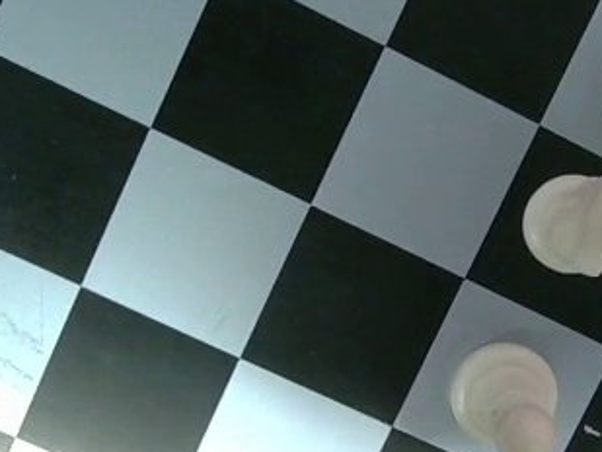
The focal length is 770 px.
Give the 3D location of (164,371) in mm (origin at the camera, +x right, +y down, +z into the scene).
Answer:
(-25, 27, 147)

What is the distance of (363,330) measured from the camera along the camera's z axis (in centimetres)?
14.3

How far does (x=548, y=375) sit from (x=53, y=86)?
0.338ft

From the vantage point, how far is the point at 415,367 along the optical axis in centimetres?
14.2

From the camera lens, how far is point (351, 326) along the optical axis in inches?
5.64

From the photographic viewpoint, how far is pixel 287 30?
14.3 cm

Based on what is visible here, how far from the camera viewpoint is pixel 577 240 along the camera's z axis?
119 mm

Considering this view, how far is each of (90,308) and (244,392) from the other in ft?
0.105

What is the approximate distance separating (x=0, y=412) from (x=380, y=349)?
0.236ft

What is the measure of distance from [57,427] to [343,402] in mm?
54

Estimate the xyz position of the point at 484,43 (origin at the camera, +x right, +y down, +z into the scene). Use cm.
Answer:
(3.3, -3.3, 14.0)

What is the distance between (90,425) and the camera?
14.8 cm

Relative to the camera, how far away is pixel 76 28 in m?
0.146

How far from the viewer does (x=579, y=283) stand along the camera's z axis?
5.47 inches

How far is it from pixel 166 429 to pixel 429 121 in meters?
0.076

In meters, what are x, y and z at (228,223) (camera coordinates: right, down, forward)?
(-0.013, 0.000, 0.145)

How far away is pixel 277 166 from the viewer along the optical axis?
0.144 metres

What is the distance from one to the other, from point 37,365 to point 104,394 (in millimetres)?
13
